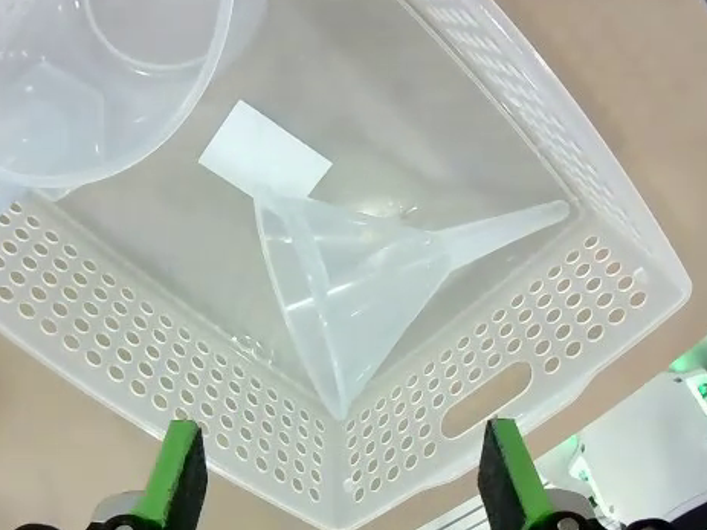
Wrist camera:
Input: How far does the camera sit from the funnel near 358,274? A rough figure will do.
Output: 28 centimeters
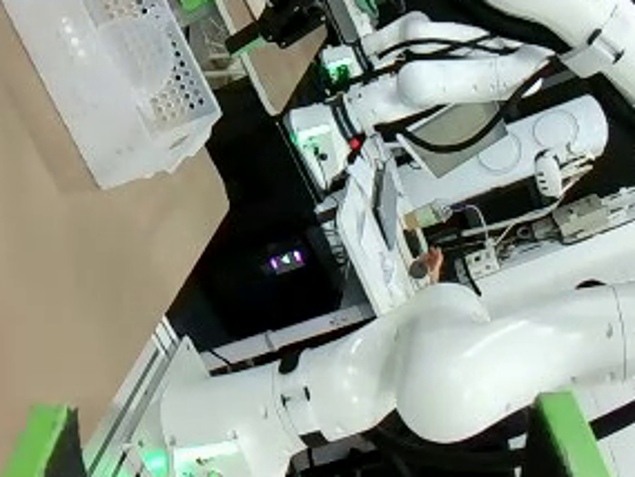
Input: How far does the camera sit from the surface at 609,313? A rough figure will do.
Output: 80 centimeters
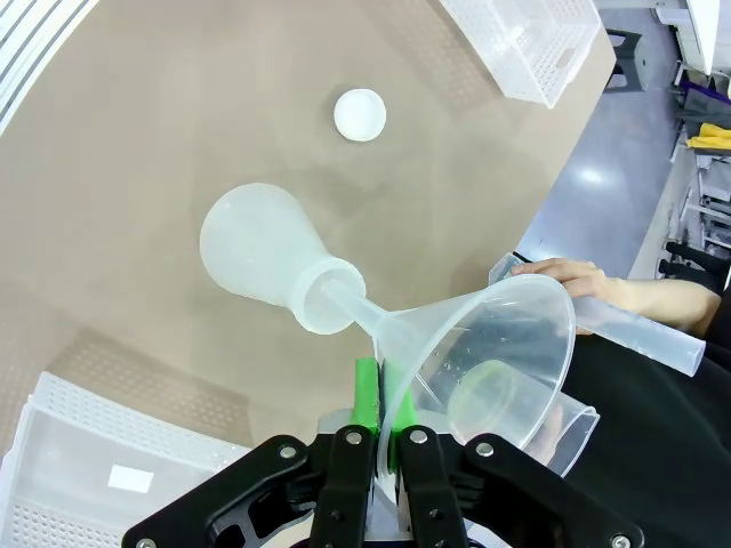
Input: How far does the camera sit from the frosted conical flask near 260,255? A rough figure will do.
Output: 29 centimeters
